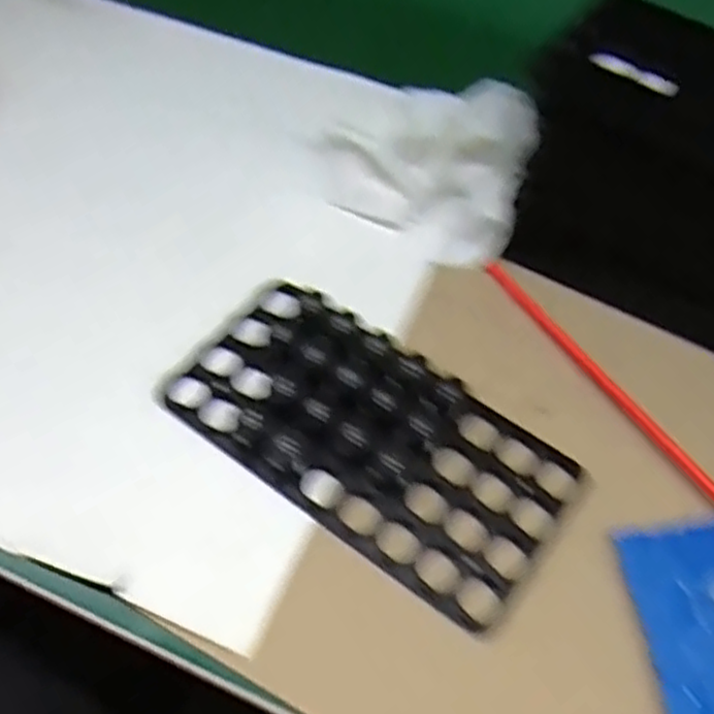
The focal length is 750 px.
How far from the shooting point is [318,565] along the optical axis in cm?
33.2

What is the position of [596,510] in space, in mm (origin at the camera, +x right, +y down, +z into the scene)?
(113, 72, 353)

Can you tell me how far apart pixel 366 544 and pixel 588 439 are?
124 mm

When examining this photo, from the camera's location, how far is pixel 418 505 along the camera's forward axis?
0.355m

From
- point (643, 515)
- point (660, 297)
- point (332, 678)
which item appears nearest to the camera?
point (332, 678)

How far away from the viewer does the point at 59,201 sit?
557mm

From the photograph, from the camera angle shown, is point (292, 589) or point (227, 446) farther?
point (227, 446)

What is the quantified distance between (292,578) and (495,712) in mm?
100

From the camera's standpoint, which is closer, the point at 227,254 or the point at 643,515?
the point at 643,515

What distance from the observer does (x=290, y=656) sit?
0.315 m

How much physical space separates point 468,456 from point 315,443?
76mm

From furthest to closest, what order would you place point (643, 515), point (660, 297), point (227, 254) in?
point (227, 254) > point (660, 297) > point (643, 515)

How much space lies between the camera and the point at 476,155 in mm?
455

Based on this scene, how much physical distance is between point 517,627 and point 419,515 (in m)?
0.065

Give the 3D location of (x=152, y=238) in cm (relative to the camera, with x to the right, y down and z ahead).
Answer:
(-17.2, -9.9, 63.2)

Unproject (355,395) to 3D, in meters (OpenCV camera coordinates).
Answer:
(-0.001, 0.019, 0.369)

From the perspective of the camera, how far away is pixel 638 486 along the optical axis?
36.0 cm

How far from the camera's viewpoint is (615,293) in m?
0.412

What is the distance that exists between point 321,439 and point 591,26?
0.818ft

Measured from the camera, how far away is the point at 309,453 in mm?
358

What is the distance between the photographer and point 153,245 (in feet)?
2.084

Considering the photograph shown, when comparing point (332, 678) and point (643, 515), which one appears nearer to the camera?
point (332, 678)

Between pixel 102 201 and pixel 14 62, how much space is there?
129 mm
